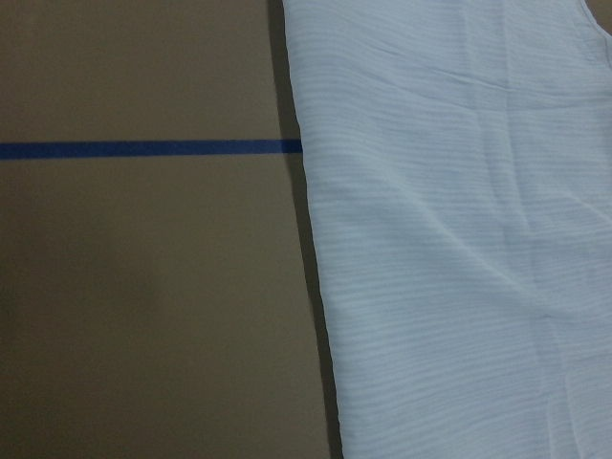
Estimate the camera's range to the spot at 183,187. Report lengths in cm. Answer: 27.7 cm
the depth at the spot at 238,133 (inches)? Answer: 11.6 in
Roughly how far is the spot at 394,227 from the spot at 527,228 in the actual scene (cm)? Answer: 12.6 cm
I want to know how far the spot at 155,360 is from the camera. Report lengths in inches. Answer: 10.2 in
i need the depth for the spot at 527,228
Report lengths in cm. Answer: 36.1 cm
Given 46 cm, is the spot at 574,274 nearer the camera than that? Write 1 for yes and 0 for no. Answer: 1
